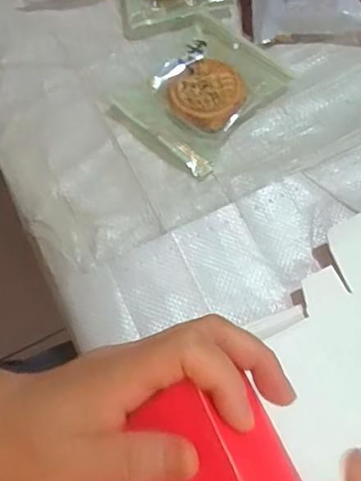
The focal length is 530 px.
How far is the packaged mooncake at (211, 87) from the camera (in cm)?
49.0
